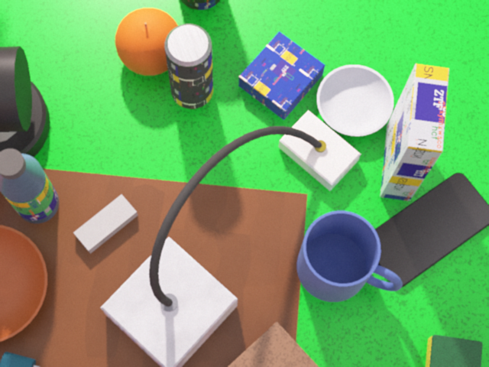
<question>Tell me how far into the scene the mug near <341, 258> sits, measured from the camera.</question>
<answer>109.2 cm</answer>
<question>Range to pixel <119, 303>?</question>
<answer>102.5 cm</answer>
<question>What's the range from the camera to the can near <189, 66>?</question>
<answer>102.6 cm</answer>
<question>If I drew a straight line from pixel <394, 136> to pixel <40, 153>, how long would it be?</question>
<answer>43.0 cm</answer>
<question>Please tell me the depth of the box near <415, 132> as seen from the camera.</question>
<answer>95.2 cm</answer>
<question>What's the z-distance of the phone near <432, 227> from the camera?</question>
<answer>110.1 cm</answer>
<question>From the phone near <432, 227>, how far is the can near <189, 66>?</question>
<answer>34.8 cm</answer>
